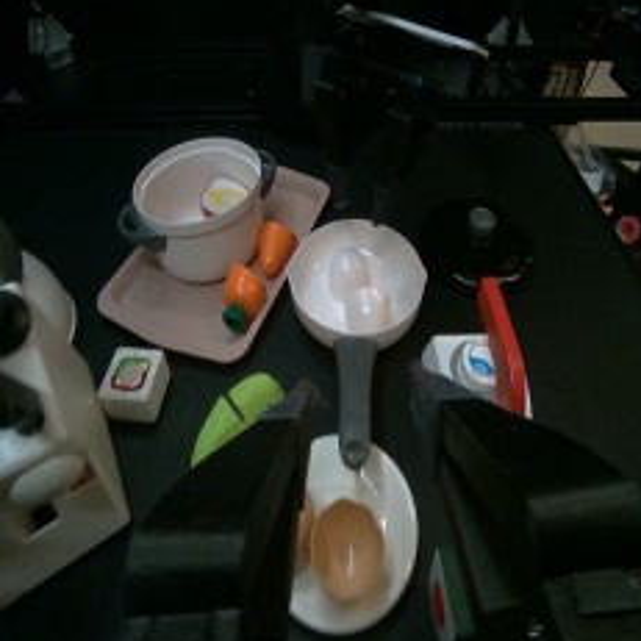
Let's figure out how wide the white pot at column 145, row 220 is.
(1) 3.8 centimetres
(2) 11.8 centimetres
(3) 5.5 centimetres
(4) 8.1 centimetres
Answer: 2
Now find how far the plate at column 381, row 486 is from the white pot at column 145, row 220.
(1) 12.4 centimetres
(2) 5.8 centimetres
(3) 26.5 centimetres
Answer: 3
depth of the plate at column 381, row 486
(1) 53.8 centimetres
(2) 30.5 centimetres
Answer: 2
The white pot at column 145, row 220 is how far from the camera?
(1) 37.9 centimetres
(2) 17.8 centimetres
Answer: 1
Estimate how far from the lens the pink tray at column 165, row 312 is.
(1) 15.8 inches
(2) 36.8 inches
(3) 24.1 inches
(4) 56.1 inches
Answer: 1
